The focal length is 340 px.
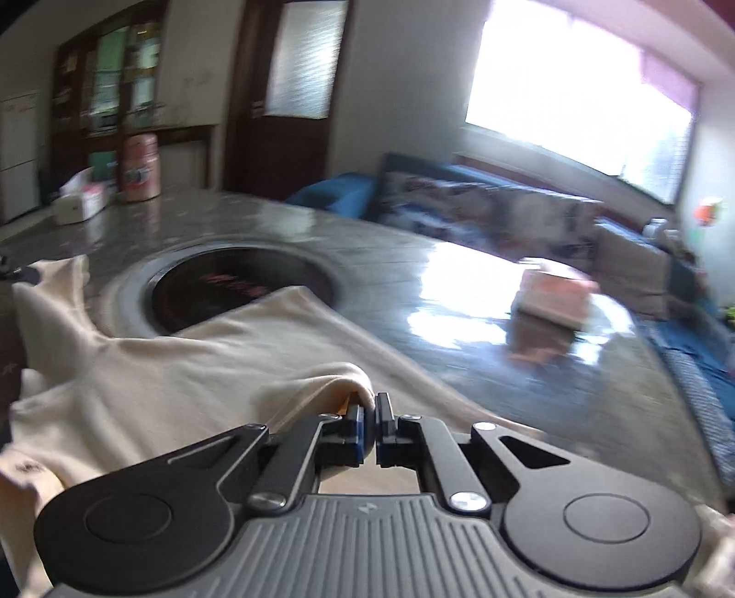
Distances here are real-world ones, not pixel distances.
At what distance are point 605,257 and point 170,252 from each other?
2.042m

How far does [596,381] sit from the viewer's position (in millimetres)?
321

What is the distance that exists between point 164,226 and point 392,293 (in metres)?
0.411

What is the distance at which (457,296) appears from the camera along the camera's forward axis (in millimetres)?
436

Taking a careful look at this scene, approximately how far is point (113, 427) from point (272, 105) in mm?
2709

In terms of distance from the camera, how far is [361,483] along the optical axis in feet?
0.623

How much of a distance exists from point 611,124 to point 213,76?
314.0 centimetres

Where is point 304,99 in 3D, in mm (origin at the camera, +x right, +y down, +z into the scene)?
(-471, -1629, 2136)

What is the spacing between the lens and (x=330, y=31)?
5.966 feet

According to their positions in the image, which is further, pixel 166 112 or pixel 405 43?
pixel 166 112

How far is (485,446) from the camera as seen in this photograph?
78 millimetres

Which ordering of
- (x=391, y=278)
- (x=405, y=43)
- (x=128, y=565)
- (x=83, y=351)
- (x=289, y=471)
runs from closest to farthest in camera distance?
(x=128, y=565), (x=289, y=471), (x=83, y=351), (x=391, y=278), (x=405, y=43)

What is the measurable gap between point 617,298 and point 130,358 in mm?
2058

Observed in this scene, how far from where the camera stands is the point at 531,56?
73.04 inches

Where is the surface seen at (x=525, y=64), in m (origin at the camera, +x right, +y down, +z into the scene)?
(1.237, -1.994, 1.908)

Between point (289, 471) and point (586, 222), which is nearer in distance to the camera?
point (289, 471)

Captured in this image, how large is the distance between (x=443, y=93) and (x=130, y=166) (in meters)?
1.789

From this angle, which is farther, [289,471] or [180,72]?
[180,72]

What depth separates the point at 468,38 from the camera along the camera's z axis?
1467mm

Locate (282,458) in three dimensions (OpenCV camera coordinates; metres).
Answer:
(-0.019, 0.032, 0.071)

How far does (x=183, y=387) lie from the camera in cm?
22.4

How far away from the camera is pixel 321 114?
2153mm

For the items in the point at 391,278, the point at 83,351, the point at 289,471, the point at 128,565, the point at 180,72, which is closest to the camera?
the point at 128,565
